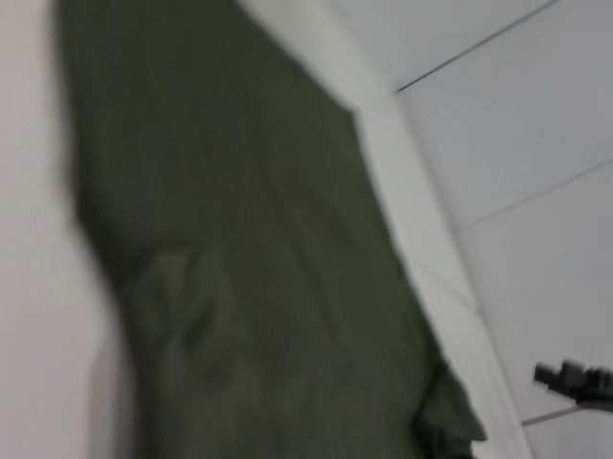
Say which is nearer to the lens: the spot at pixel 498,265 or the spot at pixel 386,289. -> The spot at pixel 386,289 is nearer.
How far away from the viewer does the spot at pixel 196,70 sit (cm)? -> Roughly 48.3 cm.
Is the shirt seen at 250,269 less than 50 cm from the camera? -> Yes
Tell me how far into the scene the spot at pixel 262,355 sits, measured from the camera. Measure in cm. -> About 37.4 cm.
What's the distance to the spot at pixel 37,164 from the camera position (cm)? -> That's 28.8 cm.
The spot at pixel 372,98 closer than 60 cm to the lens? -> No
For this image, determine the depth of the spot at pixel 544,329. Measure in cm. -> It's about 101.0 cm away.
